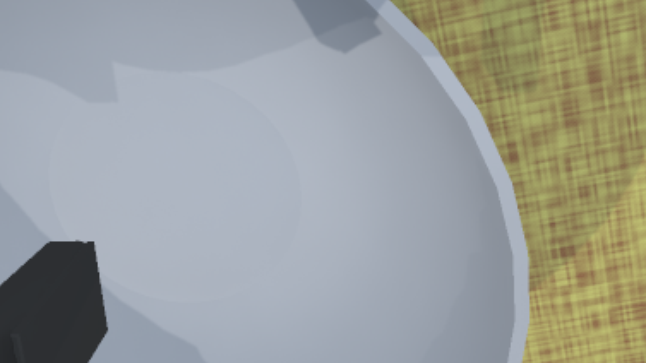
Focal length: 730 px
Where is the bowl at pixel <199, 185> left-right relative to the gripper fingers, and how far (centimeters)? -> 5.1 centimetres left
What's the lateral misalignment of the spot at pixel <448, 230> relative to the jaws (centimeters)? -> 1.7 centimetres right
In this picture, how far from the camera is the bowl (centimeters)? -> 20.8 centimetres
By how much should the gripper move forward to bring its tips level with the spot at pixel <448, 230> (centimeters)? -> 4.9 centimetres
